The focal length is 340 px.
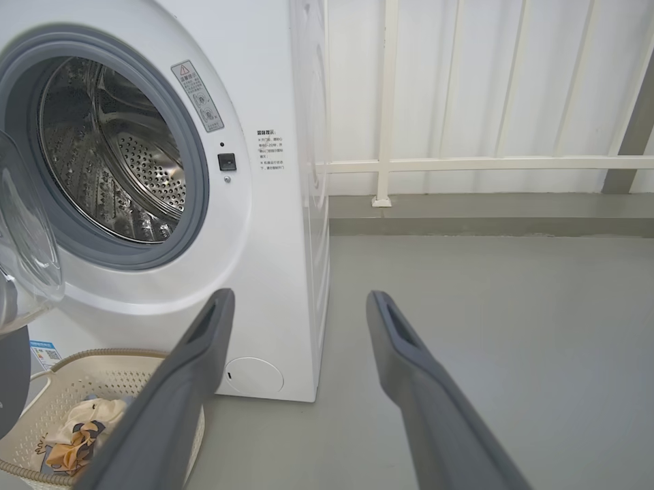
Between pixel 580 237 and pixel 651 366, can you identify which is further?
pixel 580 237

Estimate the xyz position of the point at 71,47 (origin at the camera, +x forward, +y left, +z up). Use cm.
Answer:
(34.7, 29.1, 22.7)

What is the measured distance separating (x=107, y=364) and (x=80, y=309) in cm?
11.4

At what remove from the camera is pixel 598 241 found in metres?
1.14

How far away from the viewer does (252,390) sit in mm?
587

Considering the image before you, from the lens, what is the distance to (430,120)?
1189 millimetres

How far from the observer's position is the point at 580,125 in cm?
115.1

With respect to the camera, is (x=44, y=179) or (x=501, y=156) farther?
(x=501, y=156)

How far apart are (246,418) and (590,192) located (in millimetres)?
1428

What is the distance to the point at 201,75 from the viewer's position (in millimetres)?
359

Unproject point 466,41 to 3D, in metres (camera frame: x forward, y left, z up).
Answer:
(1.068, -0.425, 0.624)

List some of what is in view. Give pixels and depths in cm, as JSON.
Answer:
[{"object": "white railing", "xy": [522, 163], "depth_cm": 119.1}, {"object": "basket", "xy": [79, 380], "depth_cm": 54.9}, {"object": "white washing machine", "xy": [276, 286], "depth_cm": 47.1}]

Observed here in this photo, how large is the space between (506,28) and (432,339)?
0.95 meters

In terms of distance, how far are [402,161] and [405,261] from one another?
0.37 meters

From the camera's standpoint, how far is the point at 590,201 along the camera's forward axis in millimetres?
1269

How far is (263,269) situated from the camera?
18.07 inches

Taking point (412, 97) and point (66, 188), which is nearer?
point (66, 188)

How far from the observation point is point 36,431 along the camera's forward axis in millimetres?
470
